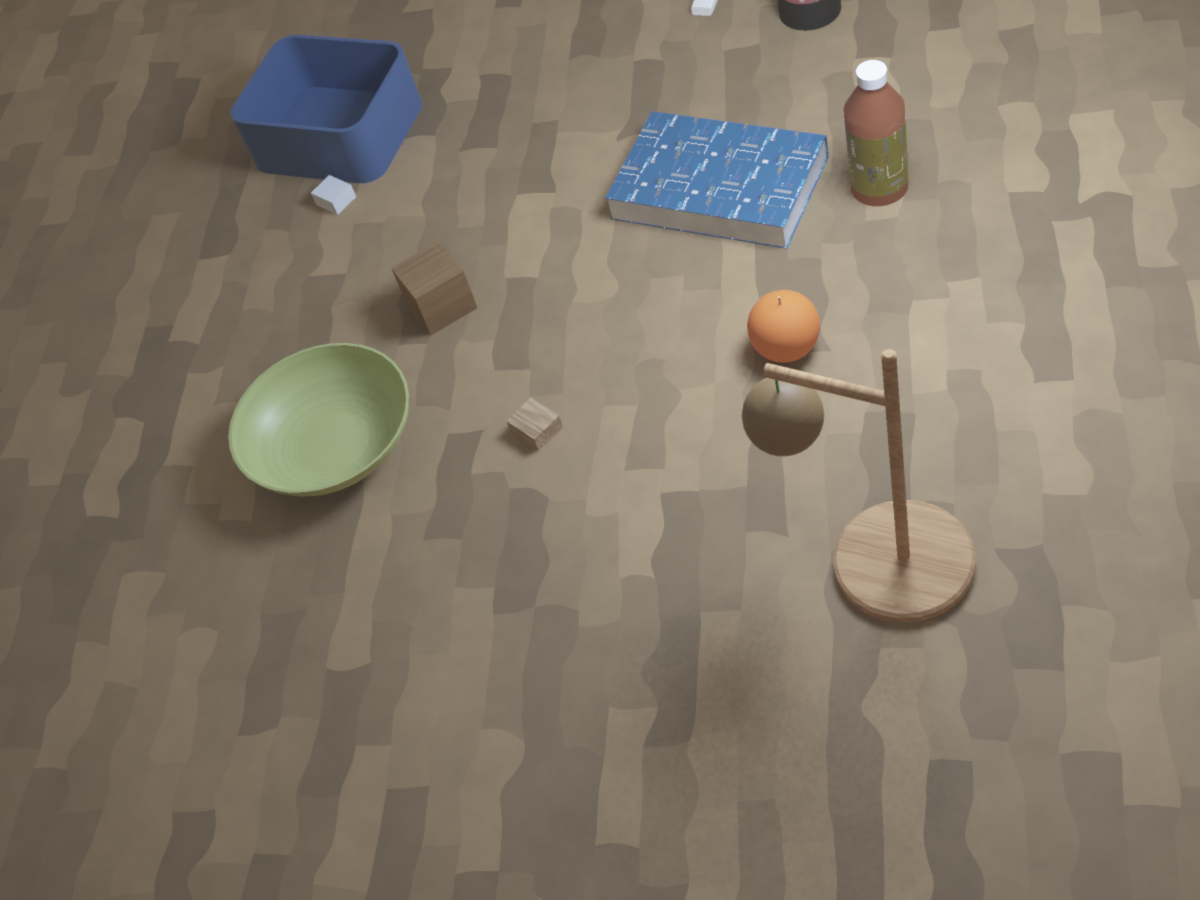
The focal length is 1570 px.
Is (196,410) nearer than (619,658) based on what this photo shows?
No

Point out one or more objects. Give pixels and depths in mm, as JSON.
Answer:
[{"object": "bowl", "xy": [319, 419], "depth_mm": 1670}, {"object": "bottle", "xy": [876, 138], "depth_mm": 1624}]

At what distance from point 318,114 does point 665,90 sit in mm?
442

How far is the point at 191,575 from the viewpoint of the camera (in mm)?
1584

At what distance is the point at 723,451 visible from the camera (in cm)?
154.8

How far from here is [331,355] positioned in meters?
1.67

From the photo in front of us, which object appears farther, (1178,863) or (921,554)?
(921,554)

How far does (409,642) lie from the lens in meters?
1.49

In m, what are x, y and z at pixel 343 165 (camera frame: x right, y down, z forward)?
(-0.305, -0.338, 1.870)

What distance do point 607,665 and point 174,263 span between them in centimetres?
79.2

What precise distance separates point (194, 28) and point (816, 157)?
3.044ft

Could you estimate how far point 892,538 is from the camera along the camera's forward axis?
4.709 feet

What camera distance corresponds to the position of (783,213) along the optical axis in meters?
1.68

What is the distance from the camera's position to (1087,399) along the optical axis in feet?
4.92

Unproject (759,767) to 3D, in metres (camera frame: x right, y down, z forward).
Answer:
(0.136, 0.271, 1.342)

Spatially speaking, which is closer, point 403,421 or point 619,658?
point 619,658

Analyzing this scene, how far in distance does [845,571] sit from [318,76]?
1.00 m

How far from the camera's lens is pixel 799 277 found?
65.50 inches
